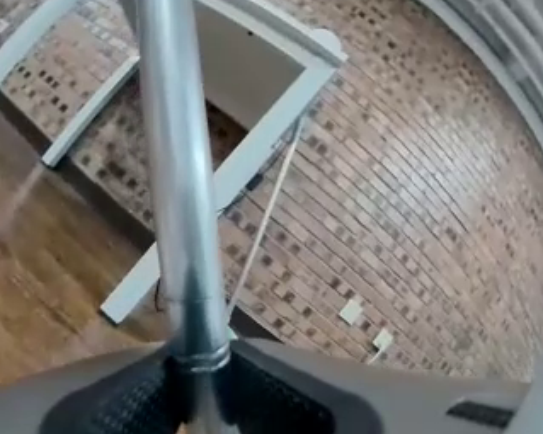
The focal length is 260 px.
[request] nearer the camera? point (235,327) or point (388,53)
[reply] point (235,327)
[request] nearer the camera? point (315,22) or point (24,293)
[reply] point (24,293)
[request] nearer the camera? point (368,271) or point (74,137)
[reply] point (74,137)
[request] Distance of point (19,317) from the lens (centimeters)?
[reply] 21.1 cm or so.
